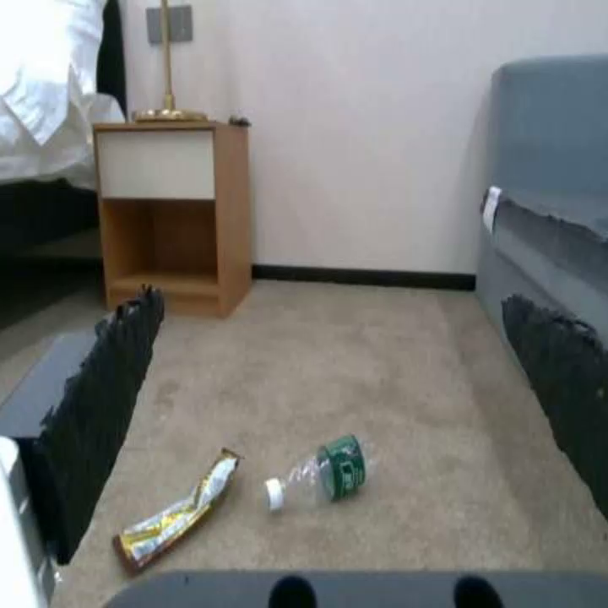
Q1. If I'm looking through this camera, how far away is the bottle? A rough figure will do. Tell me briefly.
A1. Its depth is about 62 centimeters.

Q2. how long is the bottle actually, not in the image
A rough figure will do. Tell me briefly.
A2. It comes to about 16 centimeters.

